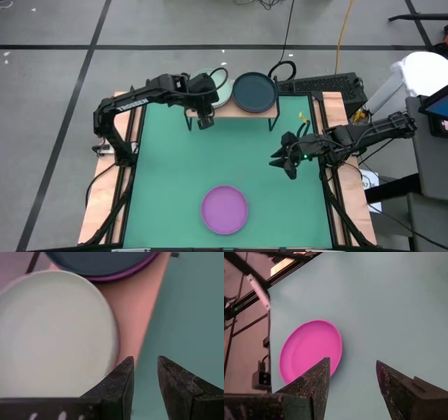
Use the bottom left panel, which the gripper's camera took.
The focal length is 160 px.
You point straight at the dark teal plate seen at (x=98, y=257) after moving 63 millimeters to the left and 84 millimeters up.
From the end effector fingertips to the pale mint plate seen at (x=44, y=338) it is 186 millimeters.
